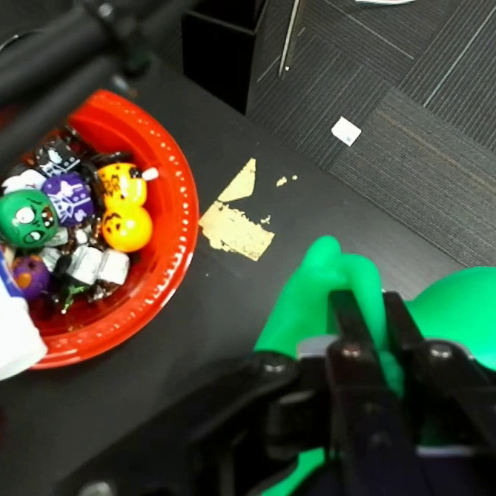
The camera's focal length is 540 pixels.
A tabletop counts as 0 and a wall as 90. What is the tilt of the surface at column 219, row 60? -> 88 deg
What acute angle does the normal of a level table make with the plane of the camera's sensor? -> 72 deg
